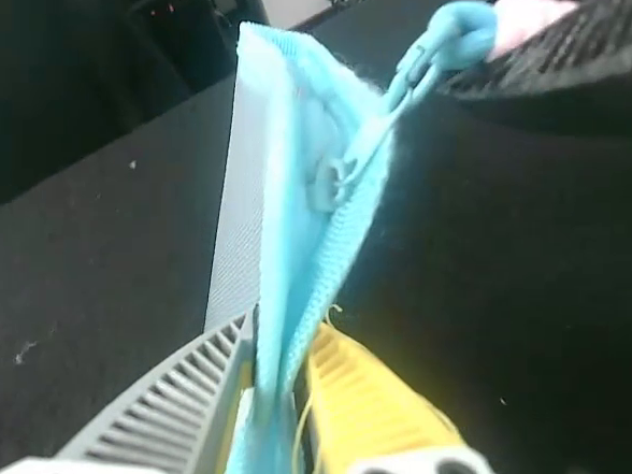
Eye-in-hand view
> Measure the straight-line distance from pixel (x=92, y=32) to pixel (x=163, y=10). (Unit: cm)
9.2 centimeters
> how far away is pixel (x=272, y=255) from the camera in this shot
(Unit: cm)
12.1 centimeters
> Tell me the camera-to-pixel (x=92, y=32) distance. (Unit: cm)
59.8 centimeters
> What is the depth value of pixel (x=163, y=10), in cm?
62.2 centimeters
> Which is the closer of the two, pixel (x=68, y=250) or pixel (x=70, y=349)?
Pixel (x=70, y=349)
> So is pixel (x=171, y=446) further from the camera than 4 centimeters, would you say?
Yes
